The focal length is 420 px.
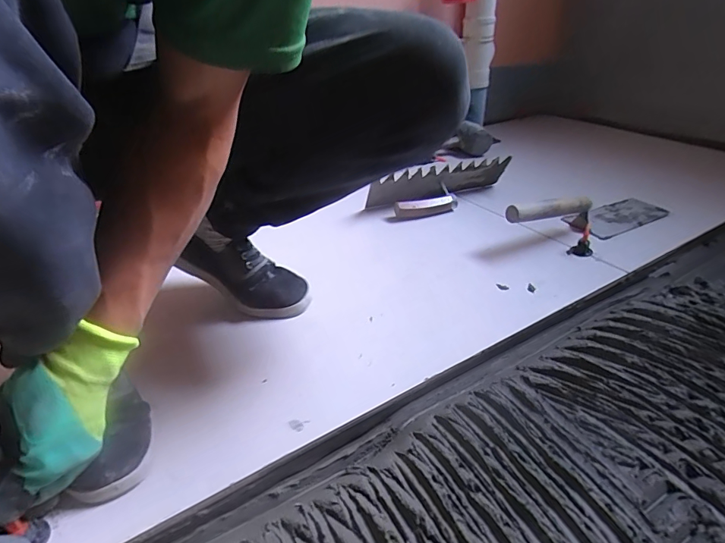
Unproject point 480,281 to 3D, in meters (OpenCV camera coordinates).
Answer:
(0.183, 0.016, 0.653)

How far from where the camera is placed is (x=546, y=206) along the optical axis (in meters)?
0.68

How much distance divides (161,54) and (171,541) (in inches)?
15.65

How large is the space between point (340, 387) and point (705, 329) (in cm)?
47.5

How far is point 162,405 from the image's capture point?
46.1 cm

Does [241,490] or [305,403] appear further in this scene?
[305,403]

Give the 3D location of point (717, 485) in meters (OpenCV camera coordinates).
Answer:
(0.321, 0.194, 0.383)

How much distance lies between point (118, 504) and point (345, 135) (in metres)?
0.40

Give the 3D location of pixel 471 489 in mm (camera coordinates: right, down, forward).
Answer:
(101, 203, 393)

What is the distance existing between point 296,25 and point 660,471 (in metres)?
0.49

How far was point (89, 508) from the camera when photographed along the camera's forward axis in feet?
1.23

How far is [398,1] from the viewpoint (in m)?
0.99

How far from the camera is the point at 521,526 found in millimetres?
364

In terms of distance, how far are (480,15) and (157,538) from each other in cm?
118.5

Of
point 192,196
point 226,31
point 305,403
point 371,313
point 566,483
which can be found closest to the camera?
point 226,31

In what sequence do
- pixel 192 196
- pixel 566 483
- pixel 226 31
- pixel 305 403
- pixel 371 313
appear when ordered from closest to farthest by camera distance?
pixel 226 31 < pixel 192 196 < pixel 566 483 < pixel 305 403 < pixel 371 313

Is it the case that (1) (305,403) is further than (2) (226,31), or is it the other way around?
(1) (305,403)

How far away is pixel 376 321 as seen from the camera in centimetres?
58.0

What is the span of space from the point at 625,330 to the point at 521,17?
4.978ft

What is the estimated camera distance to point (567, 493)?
38.7 centimetres

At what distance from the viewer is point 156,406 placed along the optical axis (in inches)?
18.02

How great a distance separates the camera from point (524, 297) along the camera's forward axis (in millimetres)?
620

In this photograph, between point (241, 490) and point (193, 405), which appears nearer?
point (241, 490)
